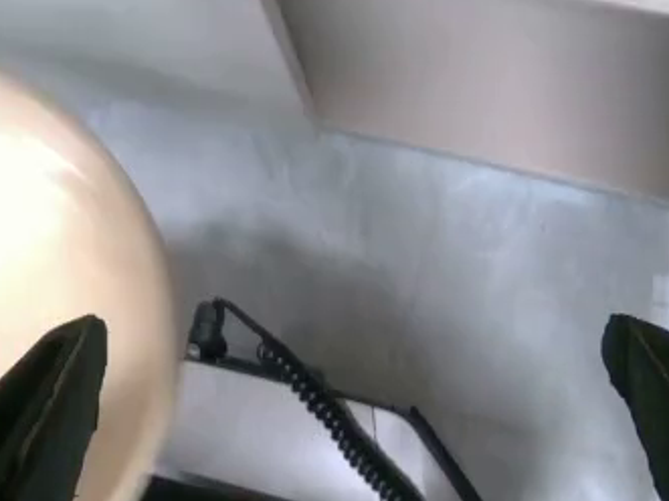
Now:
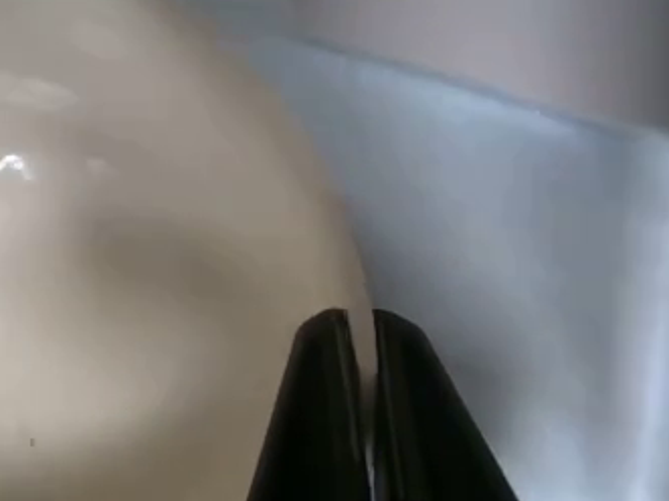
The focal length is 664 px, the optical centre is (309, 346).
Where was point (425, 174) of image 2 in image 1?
[462, 248]
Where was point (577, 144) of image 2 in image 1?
[604, 217]
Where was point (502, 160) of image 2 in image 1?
[534, 234]
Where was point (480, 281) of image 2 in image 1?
[517, 346]
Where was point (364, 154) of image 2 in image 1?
[406, 231]
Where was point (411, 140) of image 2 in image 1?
[448, 217]
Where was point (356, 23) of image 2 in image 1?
[392, 119]
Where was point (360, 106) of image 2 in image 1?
[401, 188]
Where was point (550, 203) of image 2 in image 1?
[582, 271]
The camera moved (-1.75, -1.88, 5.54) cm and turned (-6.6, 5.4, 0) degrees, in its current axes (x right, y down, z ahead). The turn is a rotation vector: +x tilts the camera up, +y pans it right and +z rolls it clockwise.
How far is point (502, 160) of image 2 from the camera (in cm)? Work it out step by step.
Match in image 1: (534, 234)
Lens distortion: small
Corrected for the turn = (534, 234) rotated by (6.6, -5.4, 0) degrees = (471, 158)
Disparity in x = 471 − 502 = -31 px
Pixels from centre = 471 − 309 = 162 px
Depth = (focal length × move right − pixels from centre × move ahead) / disparity = (664 × (-1.75) − 162 × 5.54) / (-31) = (-1162 − 897.48) / (-31) = -2059.48 / (-31) = 66.4 cm
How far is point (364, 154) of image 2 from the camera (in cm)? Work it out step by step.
Match in image 1: (406, 231)
Lens distortion: small
Corrected for the turn = (406, 231) rotated by (6.6, -5.4, 0) degrees = (344, 152)
Disparity in x = 344 − 364 = -20 px
Pixels from centre = 344 − 309 = 35 px
Depth = (focal length × move right − pixels from centre × move ahead) / disparity = (664 × (-1.75) − 35 × 5.54) / (-20) = (-1162 − 193.9) / (-20) = -1355.9 / (-20) = 67.8 cm
